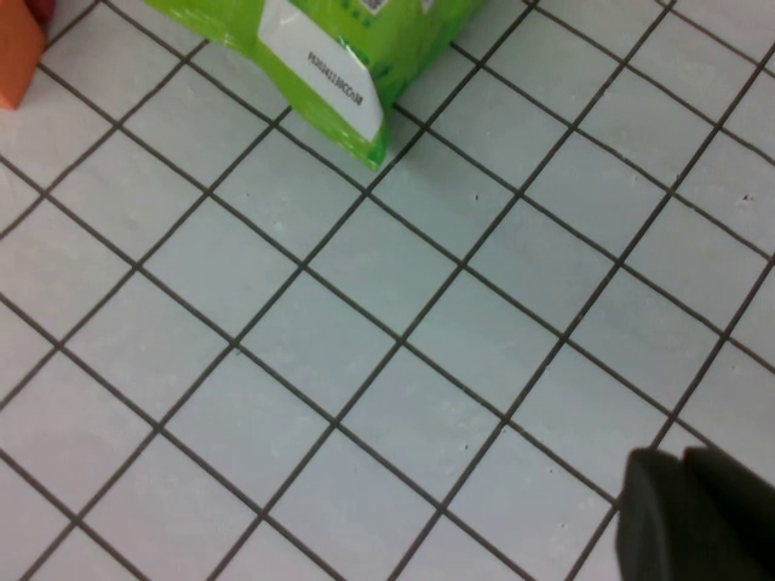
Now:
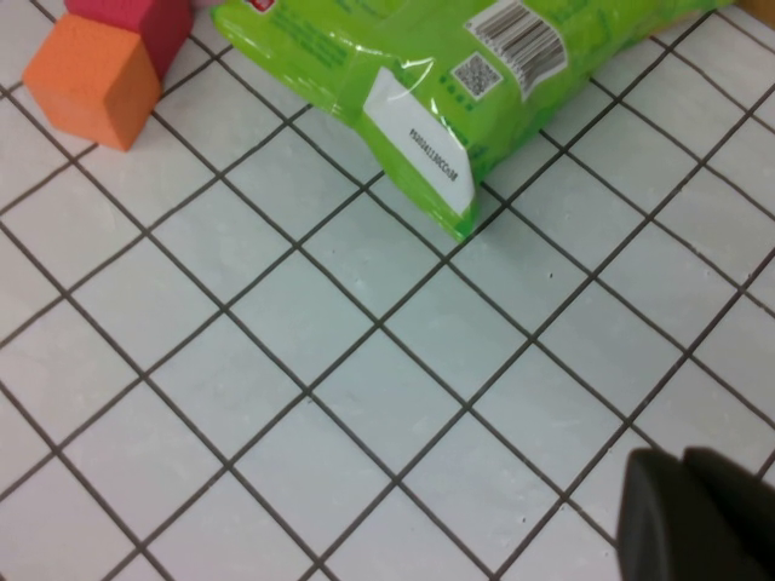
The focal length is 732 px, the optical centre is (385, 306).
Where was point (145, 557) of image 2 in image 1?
[82, 529]
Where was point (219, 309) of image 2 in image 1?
[132, 267]
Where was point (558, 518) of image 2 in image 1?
[501, 441]
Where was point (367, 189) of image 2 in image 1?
[277, 125]
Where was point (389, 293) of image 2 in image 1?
[310, 233]
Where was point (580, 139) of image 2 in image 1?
[496, 51]
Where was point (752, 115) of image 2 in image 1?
[671, 10]
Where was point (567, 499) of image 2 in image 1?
[508, 421]
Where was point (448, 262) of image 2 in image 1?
[369, 194]
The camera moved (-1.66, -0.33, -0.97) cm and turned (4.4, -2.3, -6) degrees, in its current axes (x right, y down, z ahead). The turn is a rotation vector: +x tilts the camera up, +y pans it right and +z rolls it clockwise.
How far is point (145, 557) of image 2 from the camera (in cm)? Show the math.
Match in image 1: (82, 529)
Lens distortion: small
Corrected for the turn = (82, 529) rotated by (-4.4, 2.3, 6) degrees = (84, 556)
Disparity in x = 84 - 145 = -61 px
Pixels from centre = 84 - 385 = -301 px
Depth = (focal length · move right - pixels from centre · move ahead) / disparity = (732 · (-1.66) - (-301) · (-0.97)) / (-61) = (-1215.12 - 291.97) / (-61) = -1507.09 / (-61) = 24.7 cm
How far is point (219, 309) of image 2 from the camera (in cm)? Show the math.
Match in image 1: (132, 267)
Lens distortion: small
Corrected for the turn = (132, 267) rotated by (-4.4, 2.3, 6) degrees = (167, 299)
Disparity in x = 167 - 219 = -52 px
Pixels from centre = 167 - 385 = -218 px
Depth = (focal length · move right - pixels from centre · move ahead) / disparity = (732 · (-1.66) - (-218) · (-0.97)) / (-52) = (-1215.12 - 211.46) / (-52) = -1426.58 / (-52) = 27.4 cm
